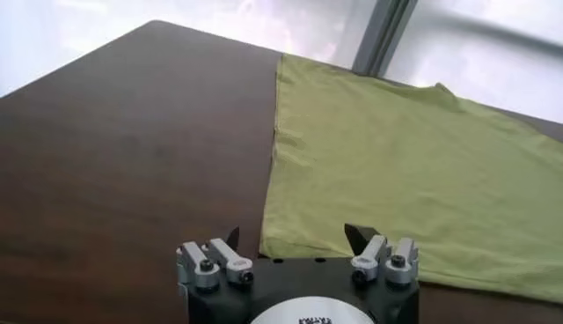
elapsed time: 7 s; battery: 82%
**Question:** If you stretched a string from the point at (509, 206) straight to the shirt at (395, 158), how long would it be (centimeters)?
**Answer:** 17.0 centimetres

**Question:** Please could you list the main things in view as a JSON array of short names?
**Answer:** ["green cloth", "dark brown table", "gripper", "grey bar"]

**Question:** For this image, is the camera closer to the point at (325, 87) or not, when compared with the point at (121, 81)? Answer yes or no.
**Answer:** no

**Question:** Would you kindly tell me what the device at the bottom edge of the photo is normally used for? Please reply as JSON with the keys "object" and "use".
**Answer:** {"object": "gripper", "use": "grasping and holding objects"}

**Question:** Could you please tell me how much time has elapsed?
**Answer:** The elapsed time is 7 seconds.

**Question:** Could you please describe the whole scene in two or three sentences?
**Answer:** A piece of yellowish-green cloth is spread out flat on a dark brown table. A gripper with black and silver parts reaches in from the bottom of the view. Beyond the table, the background is bright and pale, with a grey bar crossing it.

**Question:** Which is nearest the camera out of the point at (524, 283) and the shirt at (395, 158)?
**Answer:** the point at (524, 283)

